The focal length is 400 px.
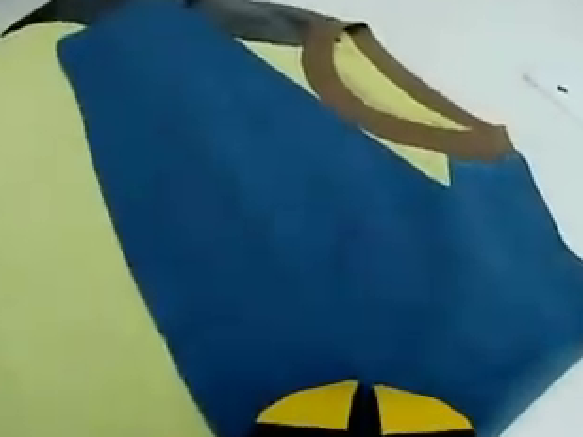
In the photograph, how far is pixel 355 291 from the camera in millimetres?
137

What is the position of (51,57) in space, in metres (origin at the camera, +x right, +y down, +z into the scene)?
(-0.165, -0.103, 0.215)

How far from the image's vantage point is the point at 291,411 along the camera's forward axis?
9.1cm

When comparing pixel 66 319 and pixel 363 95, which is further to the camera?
pixel 363 95

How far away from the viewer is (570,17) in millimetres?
359

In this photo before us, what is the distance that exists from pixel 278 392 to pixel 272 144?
0.105 meters

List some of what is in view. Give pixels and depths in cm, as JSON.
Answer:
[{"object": "garment", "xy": [110, 262], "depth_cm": 14.1}]

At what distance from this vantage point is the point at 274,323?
129 mm

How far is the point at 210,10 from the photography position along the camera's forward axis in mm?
247

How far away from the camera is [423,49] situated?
0.249m

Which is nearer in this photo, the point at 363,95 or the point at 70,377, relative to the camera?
the point at 70,377

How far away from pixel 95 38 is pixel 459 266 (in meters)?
0.253

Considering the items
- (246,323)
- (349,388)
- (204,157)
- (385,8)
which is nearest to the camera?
(349,388)

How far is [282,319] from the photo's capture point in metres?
0.130

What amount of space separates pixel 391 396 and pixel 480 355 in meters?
0.043

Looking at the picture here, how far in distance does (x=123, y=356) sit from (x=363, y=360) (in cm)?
8.1

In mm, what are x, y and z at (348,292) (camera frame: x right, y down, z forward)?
(19, 26, 136)

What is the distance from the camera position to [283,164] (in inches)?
6.64
